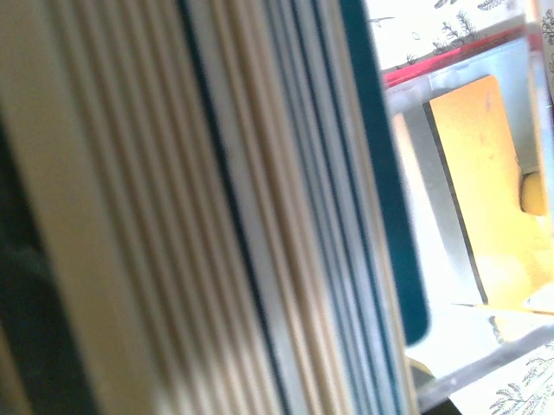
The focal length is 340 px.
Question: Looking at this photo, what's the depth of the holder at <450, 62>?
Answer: The camera is 129 mm from the holder at <450, 62>.

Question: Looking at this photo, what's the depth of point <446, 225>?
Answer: The camera is 124 mm from point <446, 225>.

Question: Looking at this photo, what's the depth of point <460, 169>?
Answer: The camera is 125 mm from point <460, 169>.

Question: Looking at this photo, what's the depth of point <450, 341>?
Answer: The camera is 131 mm from point <450, 341>.

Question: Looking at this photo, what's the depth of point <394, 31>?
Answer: The camera is 117 mm from point <394, 31>.

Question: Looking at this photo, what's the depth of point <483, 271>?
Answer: The camera is 133 mm from point <483, 271>.

